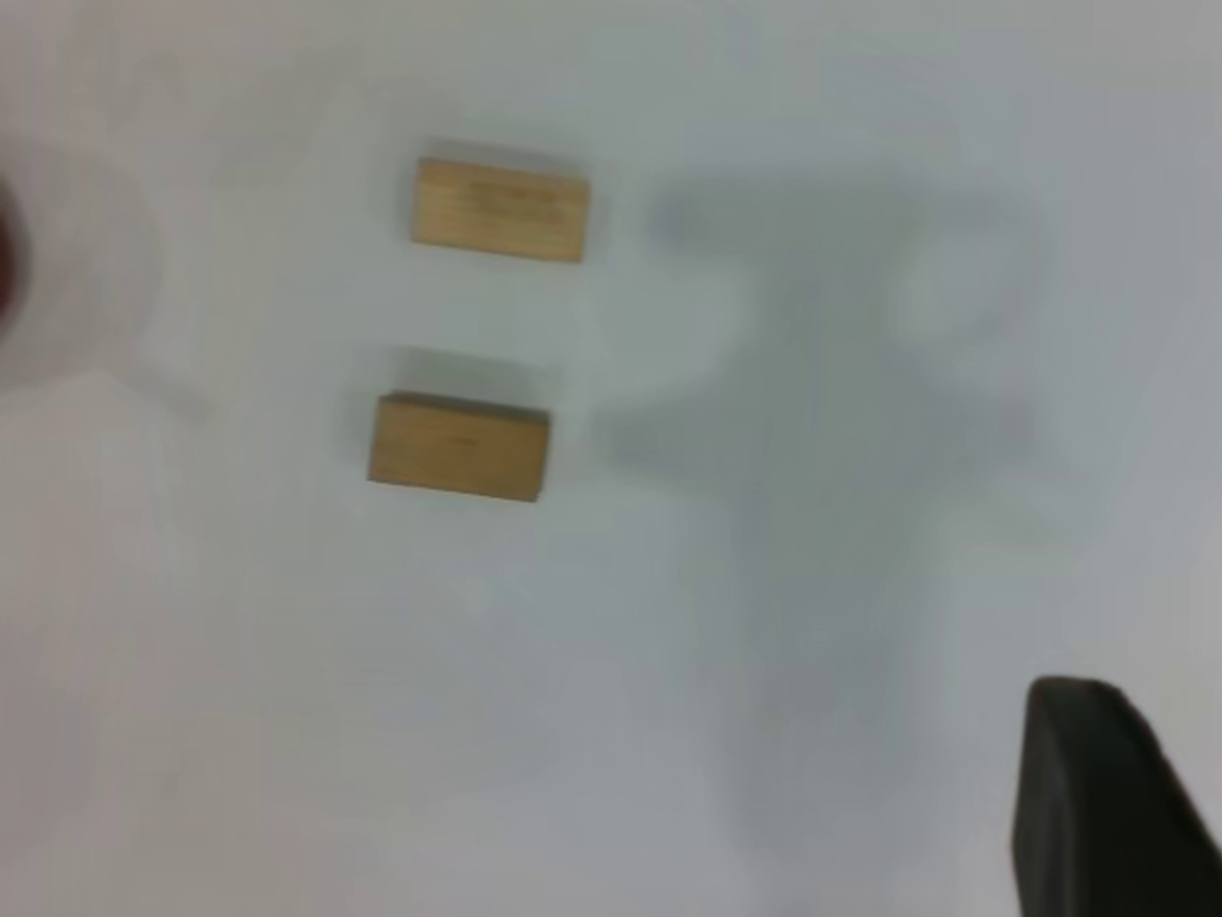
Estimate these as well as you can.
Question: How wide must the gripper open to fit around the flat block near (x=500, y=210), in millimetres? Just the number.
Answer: 31

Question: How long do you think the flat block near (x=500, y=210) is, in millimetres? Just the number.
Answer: 64

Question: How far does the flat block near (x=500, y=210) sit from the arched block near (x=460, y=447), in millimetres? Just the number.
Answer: 88

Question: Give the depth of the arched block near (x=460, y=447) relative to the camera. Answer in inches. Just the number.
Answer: 18.3

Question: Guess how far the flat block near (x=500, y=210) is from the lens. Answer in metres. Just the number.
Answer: 0.476

